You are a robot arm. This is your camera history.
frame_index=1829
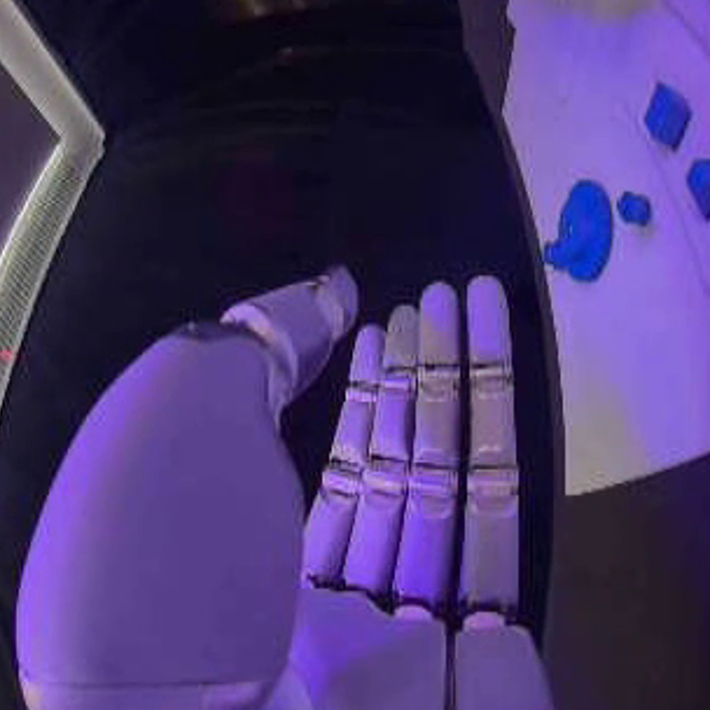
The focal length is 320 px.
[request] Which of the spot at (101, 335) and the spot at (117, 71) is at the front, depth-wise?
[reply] spot at (101, 335)
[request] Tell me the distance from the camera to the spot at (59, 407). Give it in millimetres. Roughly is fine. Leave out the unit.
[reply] 751
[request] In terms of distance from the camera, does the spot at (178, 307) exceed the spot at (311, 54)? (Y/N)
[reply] N.
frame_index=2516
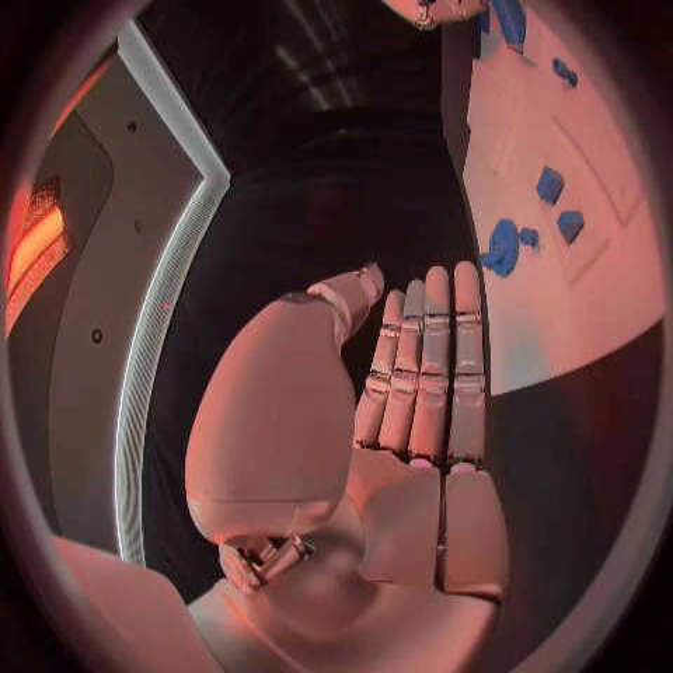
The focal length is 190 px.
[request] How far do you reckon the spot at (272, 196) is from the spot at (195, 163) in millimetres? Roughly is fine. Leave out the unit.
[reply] 906
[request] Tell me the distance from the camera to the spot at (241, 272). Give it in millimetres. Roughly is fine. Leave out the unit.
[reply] 954
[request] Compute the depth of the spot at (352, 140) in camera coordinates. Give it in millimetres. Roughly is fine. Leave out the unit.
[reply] 977
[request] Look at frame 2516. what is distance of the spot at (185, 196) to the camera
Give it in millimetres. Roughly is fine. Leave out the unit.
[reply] 1117
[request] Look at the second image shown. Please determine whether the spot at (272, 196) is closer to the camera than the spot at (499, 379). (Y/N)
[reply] N.
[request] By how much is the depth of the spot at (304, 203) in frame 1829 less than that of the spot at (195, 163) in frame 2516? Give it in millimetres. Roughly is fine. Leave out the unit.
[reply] 261
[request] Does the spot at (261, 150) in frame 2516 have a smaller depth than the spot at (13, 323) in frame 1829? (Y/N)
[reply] N.
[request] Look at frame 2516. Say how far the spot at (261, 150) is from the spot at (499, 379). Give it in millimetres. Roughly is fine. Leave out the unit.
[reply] 1749
